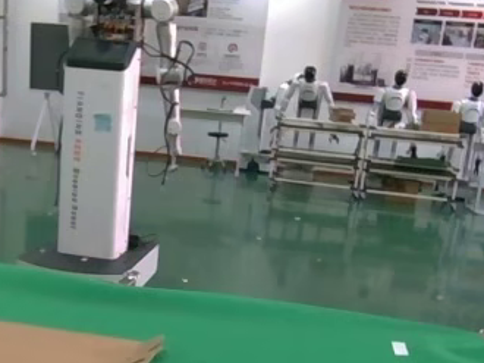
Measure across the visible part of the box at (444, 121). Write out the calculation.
Real size ≈ 36.1 cm
Opposite edges: (421, 119), (459, 123)
Apparent size = √((459 − 421)² + (123 − 119)²) = 38 px
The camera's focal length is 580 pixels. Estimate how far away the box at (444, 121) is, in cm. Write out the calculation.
Depth = focal length × real size / apparent size = 580 × 36.1 / 38 = 551.0 cm
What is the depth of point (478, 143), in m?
5.620
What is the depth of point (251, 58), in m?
6.355
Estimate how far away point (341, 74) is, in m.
6.300
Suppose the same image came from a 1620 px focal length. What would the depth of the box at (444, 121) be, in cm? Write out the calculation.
Depth = focal length × real size / apparent size = 1620 × 36.1 / 38 = 1539.0 cm
